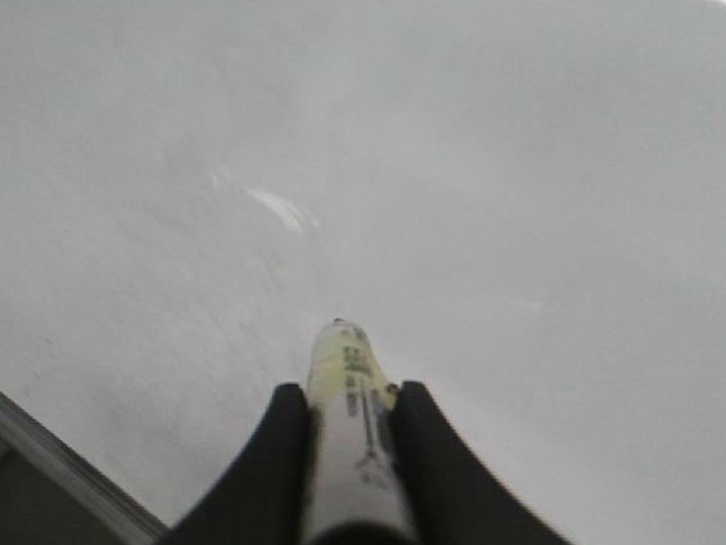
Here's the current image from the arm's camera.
depth to pixel <70, 328> - 0.319 m
depth of pixel <395, 505> - 0.075 m
measured distance pixel <249, 314> to pixel <185, 82> - 0.109 m
pixel <249, 314> z distance from camera - 0.277 m
